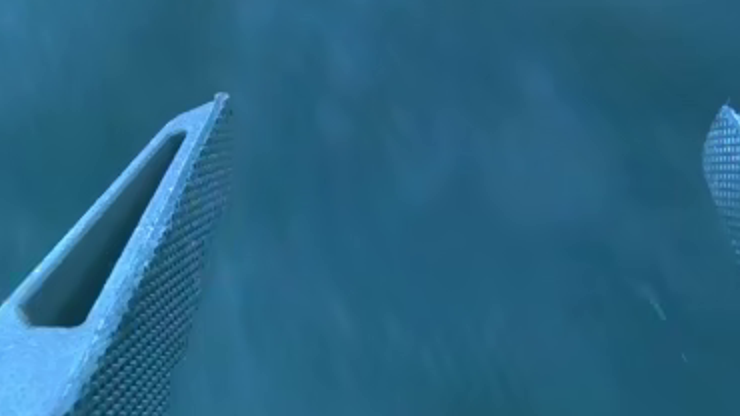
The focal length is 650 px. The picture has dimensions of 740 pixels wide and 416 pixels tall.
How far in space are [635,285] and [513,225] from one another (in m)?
0.07

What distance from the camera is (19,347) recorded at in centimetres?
8.2

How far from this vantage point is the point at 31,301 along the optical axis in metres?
0.09

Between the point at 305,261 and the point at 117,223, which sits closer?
the point at 117,223

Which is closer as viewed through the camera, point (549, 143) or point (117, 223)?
point (117, 223)

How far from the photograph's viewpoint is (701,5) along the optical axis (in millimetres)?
325

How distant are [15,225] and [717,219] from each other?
0.36m

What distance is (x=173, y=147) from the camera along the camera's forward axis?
11.6 cm

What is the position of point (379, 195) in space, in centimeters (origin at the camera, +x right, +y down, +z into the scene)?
(0.5, -0.7, 33.4)

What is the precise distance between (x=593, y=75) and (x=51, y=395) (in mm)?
307

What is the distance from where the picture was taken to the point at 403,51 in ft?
1.09

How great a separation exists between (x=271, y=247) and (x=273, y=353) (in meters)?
0.05

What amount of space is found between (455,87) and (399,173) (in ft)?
0.17

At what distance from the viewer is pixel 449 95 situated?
33.2 centimetres

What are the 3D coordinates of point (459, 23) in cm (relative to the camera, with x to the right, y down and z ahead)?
(4.7, -9.7, 33.2)

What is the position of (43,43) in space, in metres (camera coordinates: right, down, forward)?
(-0.168, -0.086, 0.343)

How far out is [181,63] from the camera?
34.0 cm

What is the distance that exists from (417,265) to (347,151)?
0.224 feet

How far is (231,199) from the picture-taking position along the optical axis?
0.34 metres

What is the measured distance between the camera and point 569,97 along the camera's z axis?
1.076 ft
